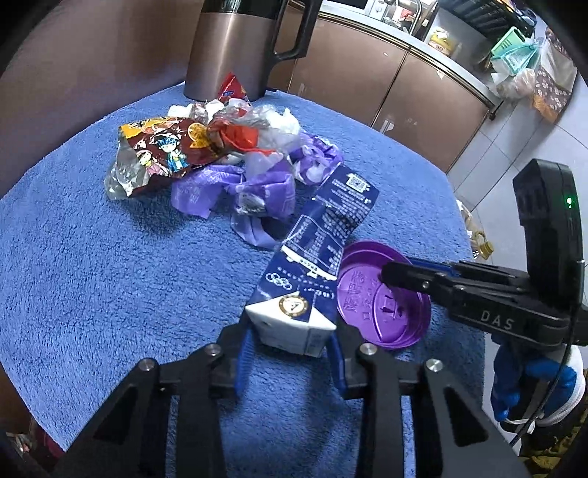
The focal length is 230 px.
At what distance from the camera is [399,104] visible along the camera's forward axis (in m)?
0.767

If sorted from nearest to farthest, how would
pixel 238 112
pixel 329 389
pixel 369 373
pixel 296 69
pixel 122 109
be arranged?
1. pixel 369 373
2. pixel 329 389
3. pixel 238 112
4. pixel 122 109
5. pixel 296 69

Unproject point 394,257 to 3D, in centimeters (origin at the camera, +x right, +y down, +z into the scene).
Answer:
(8.1, 0.8, 16.3)

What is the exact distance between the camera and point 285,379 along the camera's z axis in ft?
0.389

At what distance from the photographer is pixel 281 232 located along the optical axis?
0.175 metres

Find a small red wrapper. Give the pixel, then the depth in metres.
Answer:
[232,88], 0.210 metres

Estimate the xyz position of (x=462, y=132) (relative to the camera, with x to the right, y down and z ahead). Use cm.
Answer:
(78.0, -51.9, 70.4)

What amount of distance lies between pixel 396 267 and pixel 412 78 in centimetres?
98.7

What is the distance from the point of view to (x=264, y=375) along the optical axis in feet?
0.386

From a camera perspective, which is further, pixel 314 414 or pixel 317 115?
pixel 317 115

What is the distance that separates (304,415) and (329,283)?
3.29 inches

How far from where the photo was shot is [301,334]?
3.60 inches

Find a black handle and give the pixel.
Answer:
(304,31)

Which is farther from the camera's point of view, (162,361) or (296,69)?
(296,69)

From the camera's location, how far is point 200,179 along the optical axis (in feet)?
0.490

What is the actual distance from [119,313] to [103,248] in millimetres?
59

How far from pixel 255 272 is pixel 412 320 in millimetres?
121

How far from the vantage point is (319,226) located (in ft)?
0.419

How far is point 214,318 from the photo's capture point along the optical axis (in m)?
0.131
